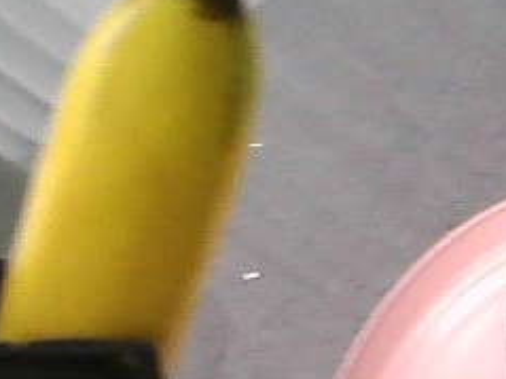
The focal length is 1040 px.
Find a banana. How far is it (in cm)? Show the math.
Position in the image: (136, 174)
Endpoints: (51, 132), (232, 191)
Span in pixels = sqrt((232 - 51)**2 + (191 - 132)**2) = 190 px
Real span ~ 3.3 cm
Depth = focal length * real span / span in pixels = 1040 * 3.3 / 190 = 18.1 cm
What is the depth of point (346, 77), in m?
0.76
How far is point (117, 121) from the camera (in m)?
0.18
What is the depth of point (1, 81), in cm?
127.9
